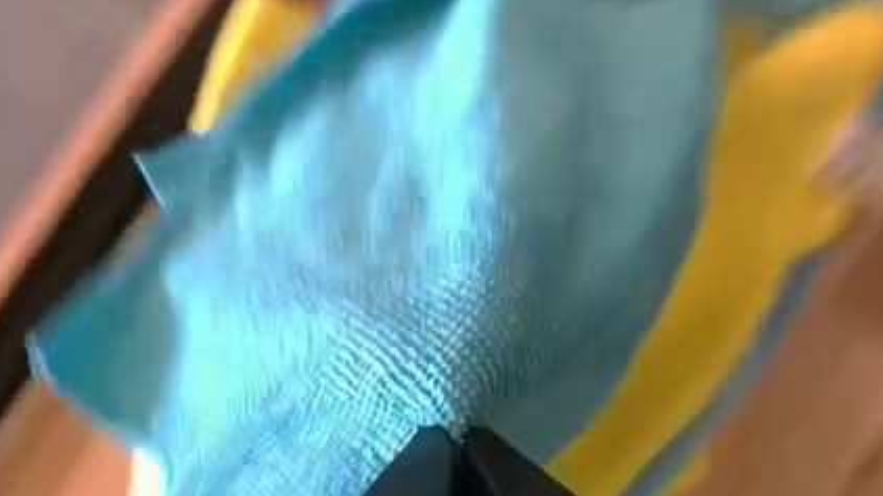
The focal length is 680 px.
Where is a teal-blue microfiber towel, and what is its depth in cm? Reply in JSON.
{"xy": [325, 352], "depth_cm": 13.6}
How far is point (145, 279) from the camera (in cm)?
18.8
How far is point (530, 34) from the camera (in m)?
0.159
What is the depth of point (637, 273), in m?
0.152
